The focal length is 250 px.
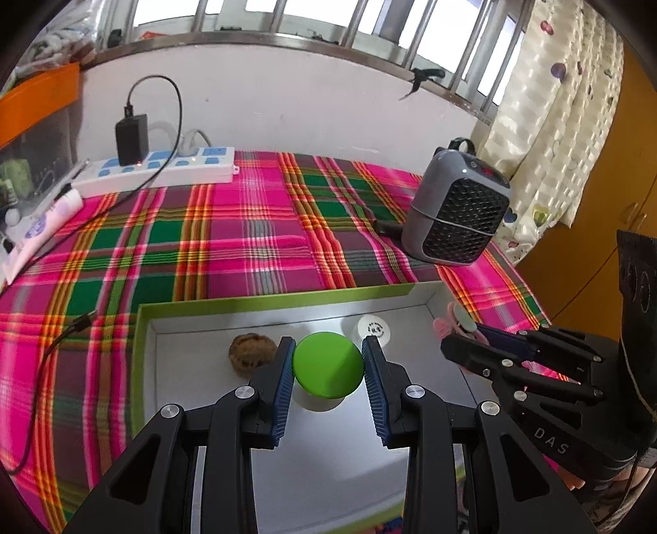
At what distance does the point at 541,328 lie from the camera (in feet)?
0.43

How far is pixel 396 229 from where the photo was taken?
298mm

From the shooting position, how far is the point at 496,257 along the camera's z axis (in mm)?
362

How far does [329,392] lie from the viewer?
0.10m

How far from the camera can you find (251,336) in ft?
0.47

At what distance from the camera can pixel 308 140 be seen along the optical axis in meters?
0.45

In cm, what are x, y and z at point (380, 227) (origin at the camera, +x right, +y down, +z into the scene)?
(6.3, -6.2, 29.8)

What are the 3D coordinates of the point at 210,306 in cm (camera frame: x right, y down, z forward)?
(-7.3, 1.7, 14.5)

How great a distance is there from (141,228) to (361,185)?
0.32 m

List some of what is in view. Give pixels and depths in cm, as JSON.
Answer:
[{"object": "box", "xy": [263, 309], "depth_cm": 16.3}]

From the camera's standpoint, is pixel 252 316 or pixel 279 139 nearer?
pixel 252 316

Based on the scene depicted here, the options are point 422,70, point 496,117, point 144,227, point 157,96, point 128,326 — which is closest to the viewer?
point 128,326

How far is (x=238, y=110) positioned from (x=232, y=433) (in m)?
0.48

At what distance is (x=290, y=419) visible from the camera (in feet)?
0.45

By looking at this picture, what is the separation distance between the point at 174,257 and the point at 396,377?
8.00 inches

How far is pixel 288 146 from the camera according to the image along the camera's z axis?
44.6 centimetres

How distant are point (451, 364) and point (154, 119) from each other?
0.57 metres

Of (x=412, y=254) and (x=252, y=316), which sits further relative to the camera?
(x=412, y=254)
